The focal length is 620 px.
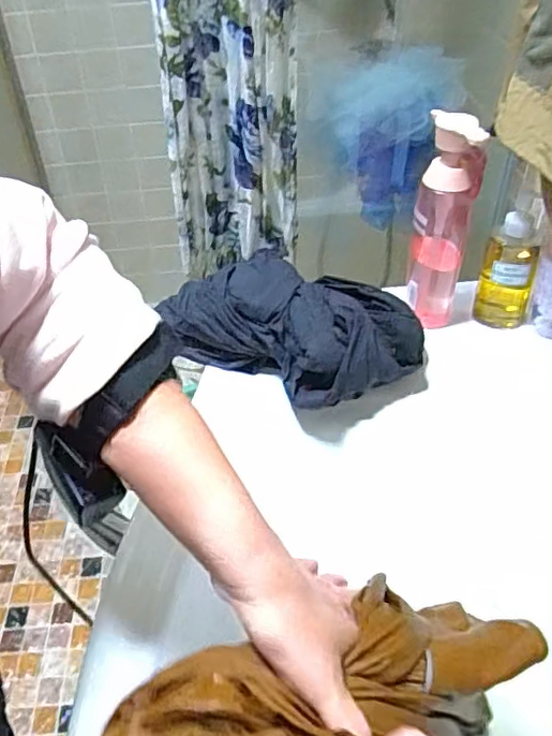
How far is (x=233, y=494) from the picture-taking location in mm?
348

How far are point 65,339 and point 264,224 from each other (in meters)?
0.47

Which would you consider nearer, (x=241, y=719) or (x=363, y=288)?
(x=241, y=719)

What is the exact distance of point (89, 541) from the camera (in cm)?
156.7

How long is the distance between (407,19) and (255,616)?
1.06 meters

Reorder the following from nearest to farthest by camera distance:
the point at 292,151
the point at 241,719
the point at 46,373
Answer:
the point at 241,719, the point at 46,373, the point at 292,151

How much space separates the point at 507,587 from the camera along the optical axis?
62.2 centimetres

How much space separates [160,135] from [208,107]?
3.984 ft

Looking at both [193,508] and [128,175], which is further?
[128,175]

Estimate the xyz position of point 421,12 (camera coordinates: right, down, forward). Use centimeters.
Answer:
(25.2, -61.8, 103.4)

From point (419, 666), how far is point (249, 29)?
0.56 meters

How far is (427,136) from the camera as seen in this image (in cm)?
76.8

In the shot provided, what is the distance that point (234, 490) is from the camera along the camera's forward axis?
35.0cm

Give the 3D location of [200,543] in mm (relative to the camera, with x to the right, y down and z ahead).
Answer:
(-41, 91, 341)

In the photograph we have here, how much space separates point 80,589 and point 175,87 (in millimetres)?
1236

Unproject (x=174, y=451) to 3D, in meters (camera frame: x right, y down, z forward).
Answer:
(-0.057, 0.044, 0.343)

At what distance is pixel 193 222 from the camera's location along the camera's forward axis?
756mm

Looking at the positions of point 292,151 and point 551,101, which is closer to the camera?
point 551,101

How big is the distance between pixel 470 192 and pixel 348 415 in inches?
10.16

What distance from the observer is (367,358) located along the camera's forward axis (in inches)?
24.22

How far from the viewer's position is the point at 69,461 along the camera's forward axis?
0.38 metres

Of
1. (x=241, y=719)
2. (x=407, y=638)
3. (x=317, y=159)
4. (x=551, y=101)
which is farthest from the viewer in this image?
(x=317, y=159)

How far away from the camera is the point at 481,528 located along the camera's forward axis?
663 millimetres
